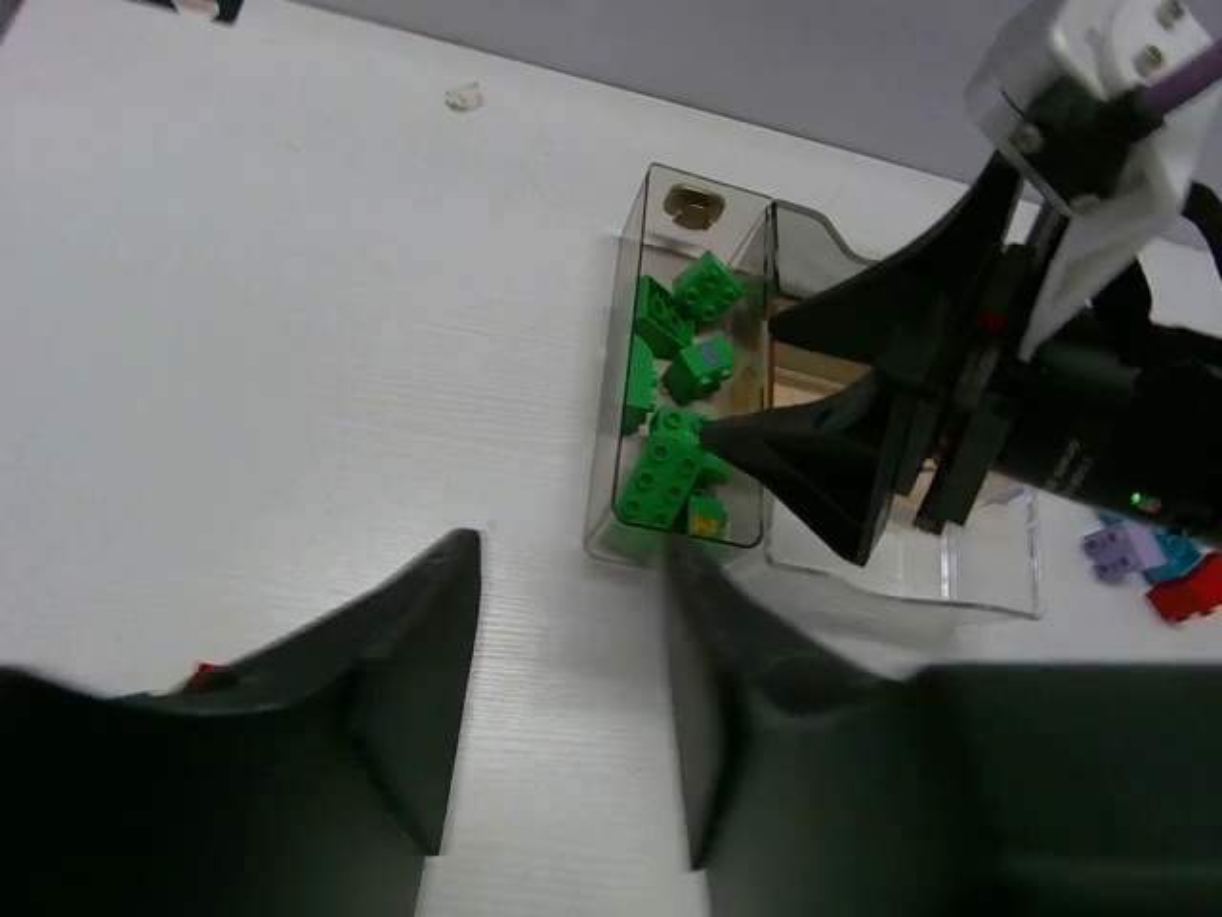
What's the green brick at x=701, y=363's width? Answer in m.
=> I'd estimate 0.04 m.
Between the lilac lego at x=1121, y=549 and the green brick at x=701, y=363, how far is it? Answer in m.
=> Roughly 0.30 m.
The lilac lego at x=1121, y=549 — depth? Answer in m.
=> I'd estimate 0.48 m.
